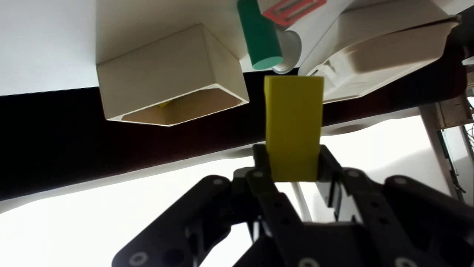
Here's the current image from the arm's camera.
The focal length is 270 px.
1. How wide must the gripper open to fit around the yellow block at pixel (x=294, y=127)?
30 millimeters.
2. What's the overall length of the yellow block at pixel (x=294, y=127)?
60 millimeters.
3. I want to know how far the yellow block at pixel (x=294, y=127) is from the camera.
148 millimeters.
